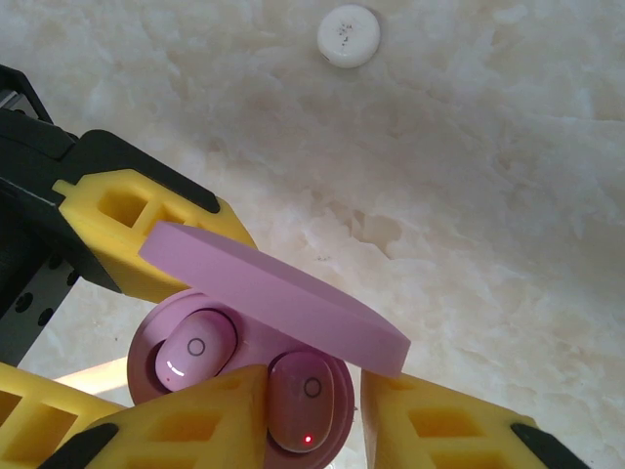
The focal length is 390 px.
Input: Which side of the frame, left or right, would you cut away to lose the white round disc while keeping the earbud seen at (200,344)?
Output: Right.
Input: Starting at the middle of the photo, does the path to the earbud seen at (200,344) head towards or away from the left border?
Output: Towards.
Input: Suppose someone stood far beyond both objects, looking straight back toward the camera. Which would be nearer to them, the white round disc or the earbud seen at (200,344)?
Output: The white round disc.
